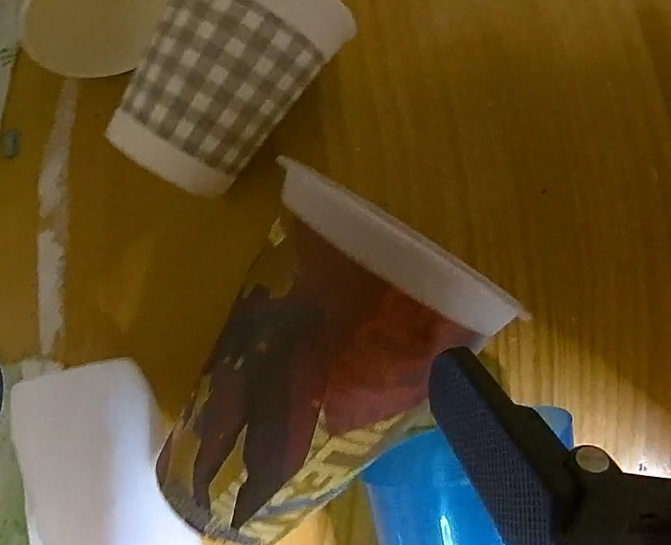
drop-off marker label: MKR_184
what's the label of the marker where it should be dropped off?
the drop-off marker label is MKR_184.
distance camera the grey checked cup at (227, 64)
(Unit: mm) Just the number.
151
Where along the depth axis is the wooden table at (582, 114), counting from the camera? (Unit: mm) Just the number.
192
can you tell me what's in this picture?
a dark gripper finger is next to a cup with a colourful printed design, with a checked cup, something blue and some white items around it on a wooden surface.
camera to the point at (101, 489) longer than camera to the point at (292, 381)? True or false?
true
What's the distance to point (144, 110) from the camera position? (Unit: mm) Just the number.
156
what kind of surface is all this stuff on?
a wooden surface
